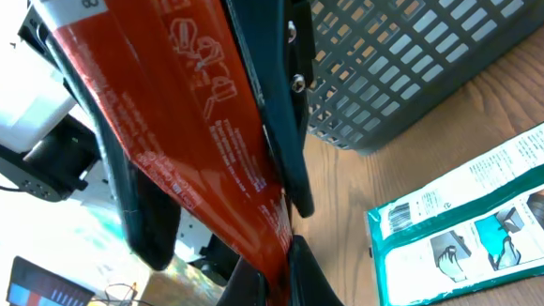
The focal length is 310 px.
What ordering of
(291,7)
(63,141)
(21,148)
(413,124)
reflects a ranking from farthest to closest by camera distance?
1. (413,124)
2. (63,141)
3. (21,148)
4. (291,7)

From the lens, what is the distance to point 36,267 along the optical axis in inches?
51.25

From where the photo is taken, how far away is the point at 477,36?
1.227ft

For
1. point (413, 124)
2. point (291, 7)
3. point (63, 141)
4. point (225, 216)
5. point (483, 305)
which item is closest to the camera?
point (225, 216)

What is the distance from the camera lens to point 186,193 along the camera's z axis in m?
0.063

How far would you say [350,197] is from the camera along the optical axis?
509 millimetres

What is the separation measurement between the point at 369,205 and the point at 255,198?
418 millimetres

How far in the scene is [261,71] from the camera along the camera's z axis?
0.079 meters

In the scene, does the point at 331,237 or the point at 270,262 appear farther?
the point at 331,237

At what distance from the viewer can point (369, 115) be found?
460mm

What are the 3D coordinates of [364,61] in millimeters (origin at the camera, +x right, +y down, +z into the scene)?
(122, -121, 401)

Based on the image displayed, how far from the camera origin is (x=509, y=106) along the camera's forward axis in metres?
0.347

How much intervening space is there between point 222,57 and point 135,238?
44 mm

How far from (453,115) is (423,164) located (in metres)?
0.078

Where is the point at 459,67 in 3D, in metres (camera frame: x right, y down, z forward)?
(0.250, -0.114, 0.404)

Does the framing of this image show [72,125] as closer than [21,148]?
No

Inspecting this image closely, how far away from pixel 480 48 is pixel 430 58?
61 millimetres

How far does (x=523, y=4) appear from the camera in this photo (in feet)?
1.149

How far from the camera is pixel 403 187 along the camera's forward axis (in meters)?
0.420

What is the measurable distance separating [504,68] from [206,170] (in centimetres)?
45.6

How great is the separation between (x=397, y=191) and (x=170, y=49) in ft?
1.384

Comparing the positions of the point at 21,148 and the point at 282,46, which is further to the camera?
the point at 21,148

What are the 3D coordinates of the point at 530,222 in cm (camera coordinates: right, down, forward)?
(21.7, 5.9, 25.4)
